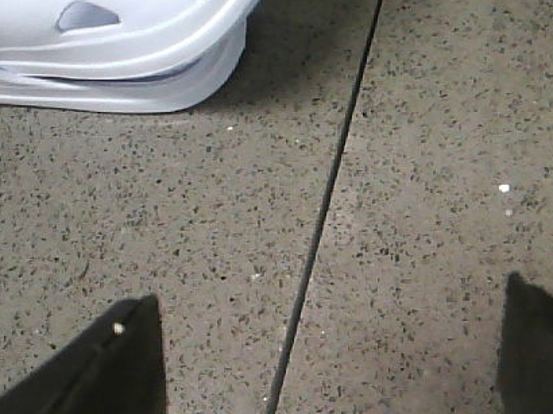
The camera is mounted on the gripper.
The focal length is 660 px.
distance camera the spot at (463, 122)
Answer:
~0.294 metres
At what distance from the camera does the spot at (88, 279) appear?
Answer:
~0.315 metres
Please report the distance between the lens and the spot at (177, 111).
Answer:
~0.336 metres
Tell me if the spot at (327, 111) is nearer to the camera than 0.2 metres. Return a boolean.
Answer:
false
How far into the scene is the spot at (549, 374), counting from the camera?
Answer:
~0.093 metres
